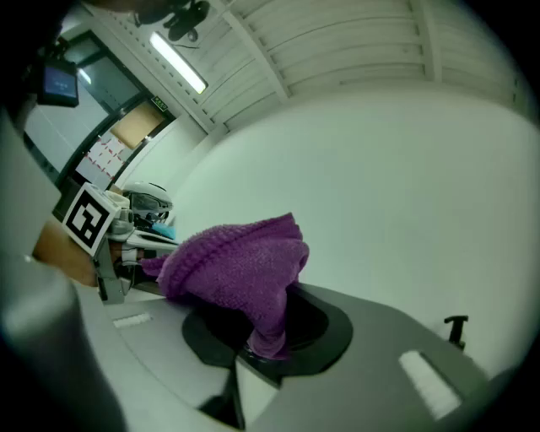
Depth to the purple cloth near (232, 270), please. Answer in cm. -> Around 7.2 cm
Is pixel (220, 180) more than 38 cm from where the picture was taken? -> Yes
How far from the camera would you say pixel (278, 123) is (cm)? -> Around 97.0 cm
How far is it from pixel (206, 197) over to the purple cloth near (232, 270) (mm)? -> Around 890 mm
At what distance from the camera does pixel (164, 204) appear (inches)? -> Around 35.2 in
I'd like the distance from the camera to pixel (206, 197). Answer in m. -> Around 0.836 m
